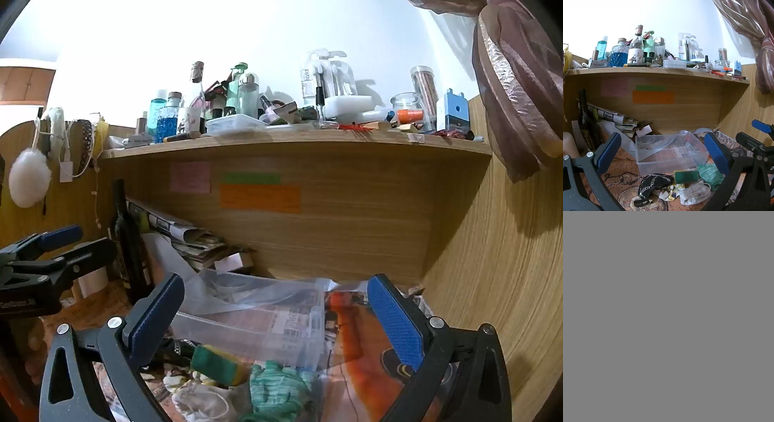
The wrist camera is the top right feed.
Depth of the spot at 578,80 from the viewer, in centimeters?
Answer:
29.9 cm.
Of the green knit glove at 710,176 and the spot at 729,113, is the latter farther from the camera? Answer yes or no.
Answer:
Yes.
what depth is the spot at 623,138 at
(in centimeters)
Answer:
36.2 cm.
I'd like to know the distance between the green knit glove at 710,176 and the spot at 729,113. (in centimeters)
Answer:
39.1 cm.
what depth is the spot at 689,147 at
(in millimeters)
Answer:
443 mm.
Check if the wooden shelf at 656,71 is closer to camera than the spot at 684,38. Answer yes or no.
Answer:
Yes.
